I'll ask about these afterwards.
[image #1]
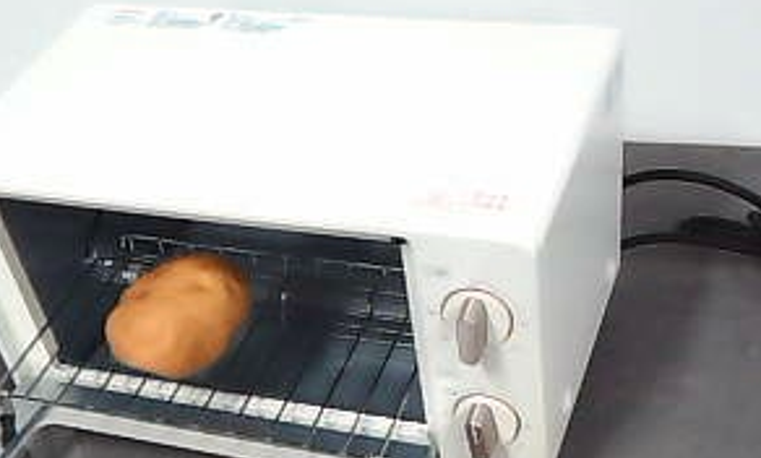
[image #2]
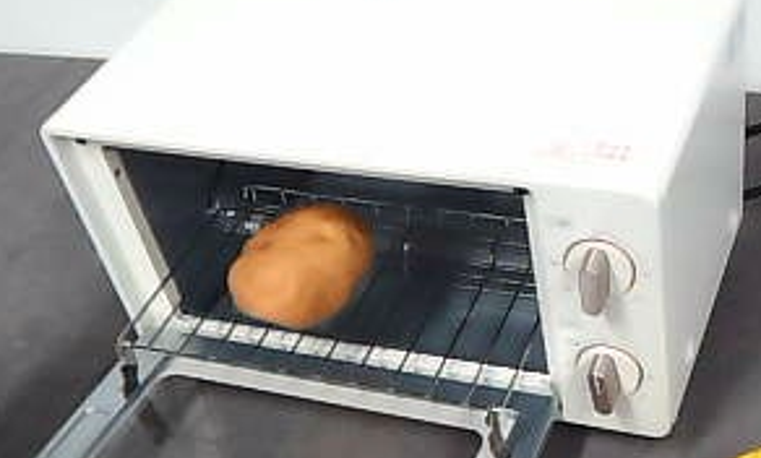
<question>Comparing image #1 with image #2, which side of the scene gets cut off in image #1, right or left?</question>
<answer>left</answer>
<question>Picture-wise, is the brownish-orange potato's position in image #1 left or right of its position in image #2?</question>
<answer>left</answer>
